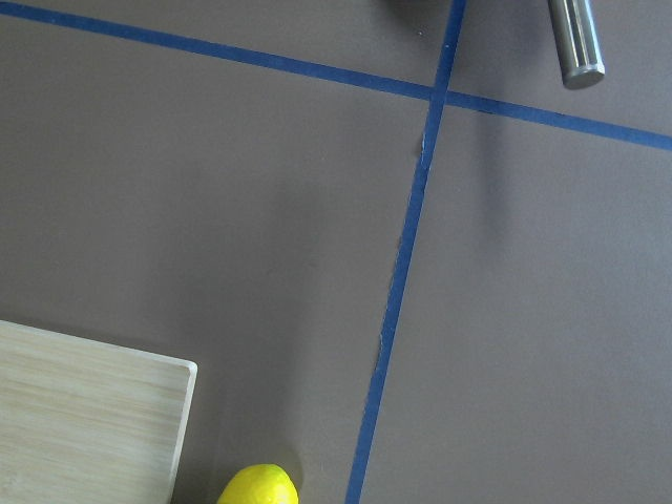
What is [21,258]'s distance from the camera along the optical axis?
35.4 cm

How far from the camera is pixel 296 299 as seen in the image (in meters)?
0.350

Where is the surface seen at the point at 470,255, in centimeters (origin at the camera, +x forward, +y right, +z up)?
(34.9, 9.6, -0.4)

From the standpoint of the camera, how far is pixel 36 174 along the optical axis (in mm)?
355

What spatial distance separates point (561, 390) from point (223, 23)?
0.361 m

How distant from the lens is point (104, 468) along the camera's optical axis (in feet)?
1.118

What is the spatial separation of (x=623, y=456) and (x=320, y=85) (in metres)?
0.343

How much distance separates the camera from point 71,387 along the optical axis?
13.47 inches

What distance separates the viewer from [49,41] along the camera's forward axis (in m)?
0.358

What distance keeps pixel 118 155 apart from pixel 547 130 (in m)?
0.312

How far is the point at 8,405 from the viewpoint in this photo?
341 millimetres

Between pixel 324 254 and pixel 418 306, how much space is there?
77 millimetres

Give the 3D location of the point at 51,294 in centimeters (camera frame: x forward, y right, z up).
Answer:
(35.2, -20.7, -3.2)

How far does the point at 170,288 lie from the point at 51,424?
126mm

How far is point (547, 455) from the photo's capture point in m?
0.345

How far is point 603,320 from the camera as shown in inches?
13.66

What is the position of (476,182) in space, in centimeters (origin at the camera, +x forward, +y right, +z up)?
(35.0, 10.0, 4.9)

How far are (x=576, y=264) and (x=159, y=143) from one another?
0.314 m
